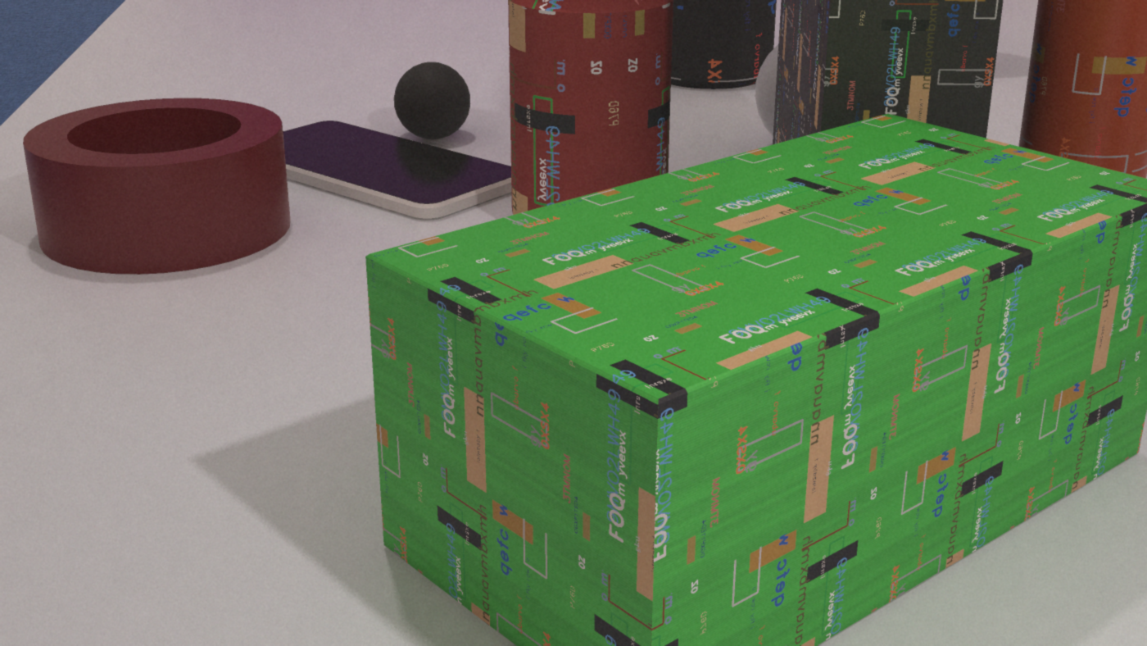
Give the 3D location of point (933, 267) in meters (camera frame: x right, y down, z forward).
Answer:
(0.092, -0.014, 0.357)

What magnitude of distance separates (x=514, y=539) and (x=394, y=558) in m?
0.064

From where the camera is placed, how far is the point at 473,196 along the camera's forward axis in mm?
675

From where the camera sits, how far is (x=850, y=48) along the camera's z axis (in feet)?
1.645

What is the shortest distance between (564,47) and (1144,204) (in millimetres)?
267

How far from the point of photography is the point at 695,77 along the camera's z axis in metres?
0.883

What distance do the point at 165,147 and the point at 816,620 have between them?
1.440ft

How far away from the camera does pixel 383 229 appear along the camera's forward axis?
0.650m

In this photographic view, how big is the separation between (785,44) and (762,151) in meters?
0.188

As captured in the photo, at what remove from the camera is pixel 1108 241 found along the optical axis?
39.4 cm

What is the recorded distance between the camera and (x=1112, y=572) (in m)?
0.391

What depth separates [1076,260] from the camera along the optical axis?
0.385 meters

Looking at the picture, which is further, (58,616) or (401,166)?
(401,166)

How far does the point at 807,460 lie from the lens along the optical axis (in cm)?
33.0

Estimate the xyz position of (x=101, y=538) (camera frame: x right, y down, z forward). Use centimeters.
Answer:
(-13.8, 6.3, 40.7)

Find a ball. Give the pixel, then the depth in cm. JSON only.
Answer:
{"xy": [432, 100], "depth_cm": 75.9}

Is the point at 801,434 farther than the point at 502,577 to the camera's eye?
No

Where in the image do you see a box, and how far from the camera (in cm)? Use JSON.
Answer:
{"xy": [756, 384], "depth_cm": 30.8}

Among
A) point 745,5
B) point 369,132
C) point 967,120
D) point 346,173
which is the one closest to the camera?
point 967,120
